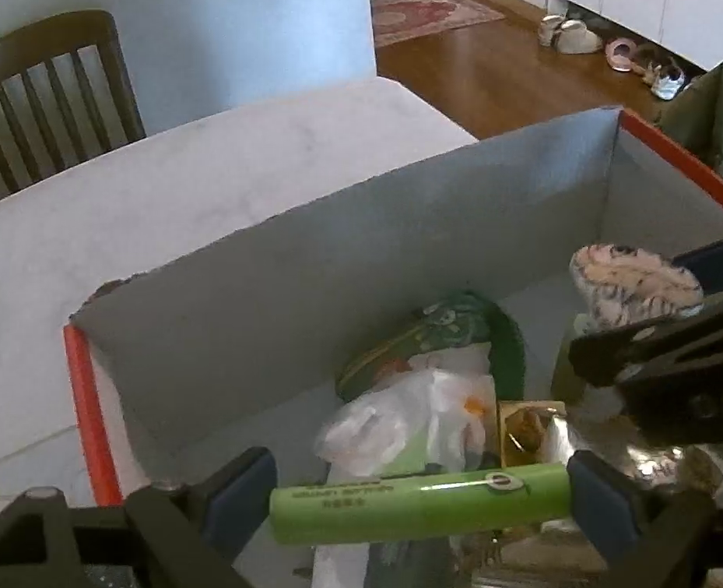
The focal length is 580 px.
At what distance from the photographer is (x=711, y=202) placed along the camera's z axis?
245 millimetres

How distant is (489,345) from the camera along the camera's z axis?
0.28 meters

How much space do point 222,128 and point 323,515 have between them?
478 millimetres

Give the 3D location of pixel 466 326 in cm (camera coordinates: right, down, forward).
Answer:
(5.2, 1.6, 28.6)

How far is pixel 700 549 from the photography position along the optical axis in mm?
72

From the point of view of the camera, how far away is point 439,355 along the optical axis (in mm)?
273

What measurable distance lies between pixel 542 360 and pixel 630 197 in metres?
0.11

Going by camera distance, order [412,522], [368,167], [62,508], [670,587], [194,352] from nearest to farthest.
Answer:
[670,587] < [62,508] < [412,522] < [194,352] < [368,167]

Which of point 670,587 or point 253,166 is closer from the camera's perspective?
point 670,587

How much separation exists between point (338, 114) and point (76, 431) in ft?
1.20

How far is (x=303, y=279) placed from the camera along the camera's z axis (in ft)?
0.88

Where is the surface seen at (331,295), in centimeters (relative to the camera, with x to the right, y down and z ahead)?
(-1.5, 0.1, 28.0)

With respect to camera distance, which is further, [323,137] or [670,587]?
[323,137]

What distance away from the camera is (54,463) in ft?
0.96

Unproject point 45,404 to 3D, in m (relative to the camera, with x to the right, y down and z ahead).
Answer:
(-0.202, 0.066, 0.323)

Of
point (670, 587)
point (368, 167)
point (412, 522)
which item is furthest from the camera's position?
point (368, 167)

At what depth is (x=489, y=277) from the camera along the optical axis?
32.5cm

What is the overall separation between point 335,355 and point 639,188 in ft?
0.62

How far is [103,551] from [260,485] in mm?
45

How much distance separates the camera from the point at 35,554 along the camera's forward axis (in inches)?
3.17

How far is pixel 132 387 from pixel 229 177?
266 mm

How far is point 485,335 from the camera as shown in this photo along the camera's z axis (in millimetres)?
285
